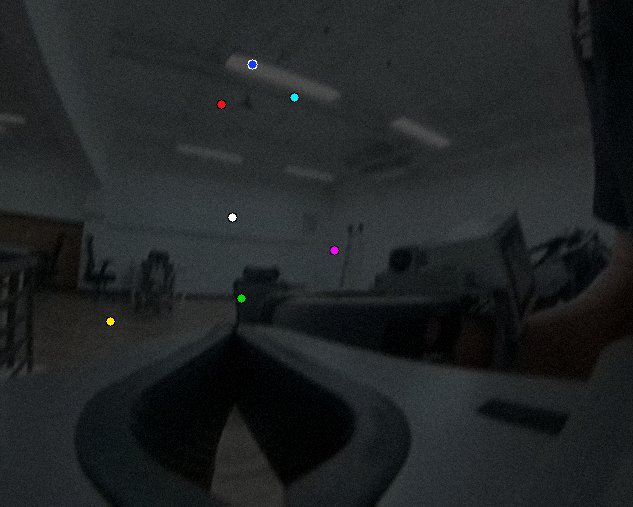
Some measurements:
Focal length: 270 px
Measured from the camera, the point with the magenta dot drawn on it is seven hundred five centimetres away.
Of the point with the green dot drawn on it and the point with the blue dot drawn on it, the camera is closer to the point with the blue dot drawn on it.
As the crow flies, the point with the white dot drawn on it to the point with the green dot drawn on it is three hundred eighty-three centimetres.
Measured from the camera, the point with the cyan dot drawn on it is three hundred fifty centimetres away.
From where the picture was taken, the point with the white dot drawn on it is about five hundred eighty-eight centimetres away.
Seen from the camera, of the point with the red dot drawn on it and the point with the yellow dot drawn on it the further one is the point with the red dot drawn on it.
